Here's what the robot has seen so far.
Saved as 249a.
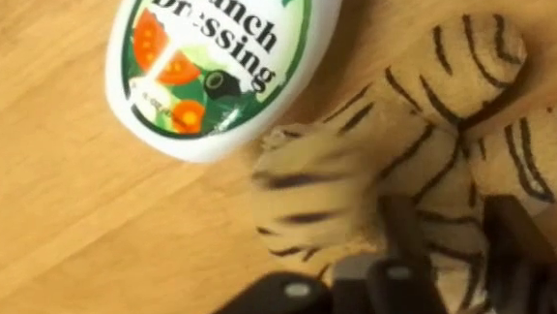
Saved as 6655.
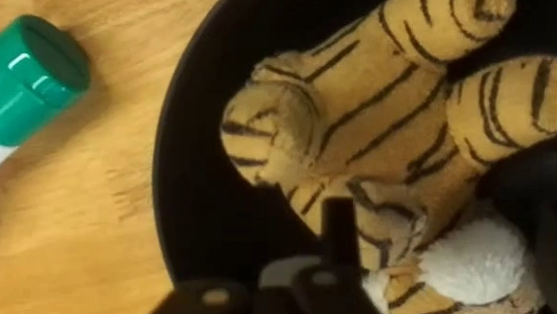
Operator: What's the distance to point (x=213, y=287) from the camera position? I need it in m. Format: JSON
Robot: {"answer_m": 0.121}
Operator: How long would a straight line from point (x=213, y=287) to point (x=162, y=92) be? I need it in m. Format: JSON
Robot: {"answer_m": 0.173}
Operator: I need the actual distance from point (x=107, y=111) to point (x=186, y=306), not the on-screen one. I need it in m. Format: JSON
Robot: {"answer_m": 0.187}
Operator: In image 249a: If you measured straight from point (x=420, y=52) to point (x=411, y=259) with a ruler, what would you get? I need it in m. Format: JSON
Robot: {"answer_m": 0.096}
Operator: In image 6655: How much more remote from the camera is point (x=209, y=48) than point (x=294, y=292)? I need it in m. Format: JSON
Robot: {"answer_m": 0.092}
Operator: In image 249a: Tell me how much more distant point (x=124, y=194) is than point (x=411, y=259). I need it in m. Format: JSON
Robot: {"answer_m": 0.143}
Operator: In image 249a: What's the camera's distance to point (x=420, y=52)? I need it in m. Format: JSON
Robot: {"answer_m": 0.212}
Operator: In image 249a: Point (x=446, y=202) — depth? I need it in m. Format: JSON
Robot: {"answer_m": 0.197}
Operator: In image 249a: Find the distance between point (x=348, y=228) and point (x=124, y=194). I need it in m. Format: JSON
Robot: {"answer_m": 0.125}
